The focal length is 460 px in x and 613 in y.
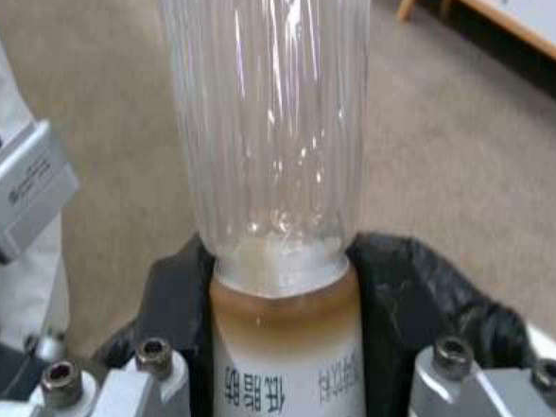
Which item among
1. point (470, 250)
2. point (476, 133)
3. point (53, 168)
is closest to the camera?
point (53, 168)

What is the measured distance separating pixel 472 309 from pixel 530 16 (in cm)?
126.1

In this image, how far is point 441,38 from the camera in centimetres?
158.1

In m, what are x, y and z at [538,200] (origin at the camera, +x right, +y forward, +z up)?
(0.589, 1.102, 0.009)

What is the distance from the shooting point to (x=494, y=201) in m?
1.07

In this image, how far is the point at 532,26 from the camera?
127.7 centimetres

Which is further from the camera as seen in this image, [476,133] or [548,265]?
[476,133]

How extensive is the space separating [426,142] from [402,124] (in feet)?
0.24

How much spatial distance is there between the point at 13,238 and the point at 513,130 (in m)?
1.35

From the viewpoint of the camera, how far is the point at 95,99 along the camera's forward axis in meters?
1.07

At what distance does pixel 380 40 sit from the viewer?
59.32 inches

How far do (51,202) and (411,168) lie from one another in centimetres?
101.2

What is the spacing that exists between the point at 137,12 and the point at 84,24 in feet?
0.54

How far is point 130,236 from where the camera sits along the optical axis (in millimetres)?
820

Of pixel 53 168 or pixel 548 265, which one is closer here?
pixel 53 168

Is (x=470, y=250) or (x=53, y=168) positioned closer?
(x=53, y=168)

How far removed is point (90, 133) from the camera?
3.244 feet

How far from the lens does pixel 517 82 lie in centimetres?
146.6

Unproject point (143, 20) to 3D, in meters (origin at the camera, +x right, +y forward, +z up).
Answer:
(-0.400, 1.360, 0.415)

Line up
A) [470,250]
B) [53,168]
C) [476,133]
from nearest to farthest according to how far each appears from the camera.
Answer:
[53,168]
[470,250]
[476,133]

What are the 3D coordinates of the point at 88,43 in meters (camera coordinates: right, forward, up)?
(-0.518, 1.235, 0.338)

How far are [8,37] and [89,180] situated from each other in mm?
538

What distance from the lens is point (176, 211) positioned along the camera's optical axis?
88.2 cm
